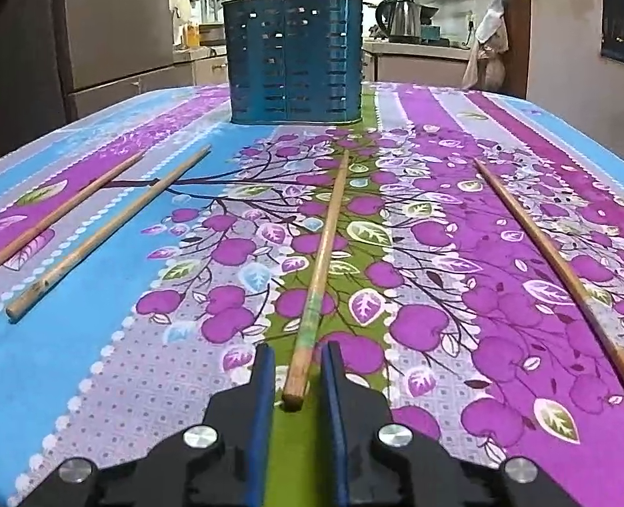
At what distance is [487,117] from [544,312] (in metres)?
0.416

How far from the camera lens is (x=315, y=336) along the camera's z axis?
0.146 m

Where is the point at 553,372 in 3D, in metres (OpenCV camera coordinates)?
(0.087, 0.042, 0.124)

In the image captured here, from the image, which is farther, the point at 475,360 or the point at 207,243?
the point at 207,243

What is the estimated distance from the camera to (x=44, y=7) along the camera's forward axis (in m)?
0.709

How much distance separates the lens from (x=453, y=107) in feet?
1.737

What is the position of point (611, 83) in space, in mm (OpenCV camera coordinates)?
(1268, -723, 1269)

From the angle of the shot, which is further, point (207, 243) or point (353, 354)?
point (207, 243)

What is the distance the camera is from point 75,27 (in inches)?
30.19

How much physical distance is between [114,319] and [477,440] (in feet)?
0.468

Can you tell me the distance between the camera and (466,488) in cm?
6.6

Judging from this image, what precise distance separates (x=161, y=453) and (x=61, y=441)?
0.064 m

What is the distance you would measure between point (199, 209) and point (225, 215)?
21 millimetres

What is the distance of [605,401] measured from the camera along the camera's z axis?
109 mm

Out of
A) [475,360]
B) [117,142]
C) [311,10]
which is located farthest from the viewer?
[117,142]

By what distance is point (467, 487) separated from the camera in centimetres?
6.6

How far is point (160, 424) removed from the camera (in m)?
0.112

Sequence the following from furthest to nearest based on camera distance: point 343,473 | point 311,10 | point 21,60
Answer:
point 21,60 → point 311,10 → point 343,473

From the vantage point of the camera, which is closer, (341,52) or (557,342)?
(557,342)

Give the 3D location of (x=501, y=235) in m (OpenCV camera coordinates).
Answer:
(0.106, -0.011, 0.211)

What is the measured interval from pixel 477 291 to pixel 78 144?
1.529 ft

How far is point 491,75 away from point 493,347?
5.227 feet

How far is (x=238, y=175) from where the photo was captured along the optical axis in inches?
11.41
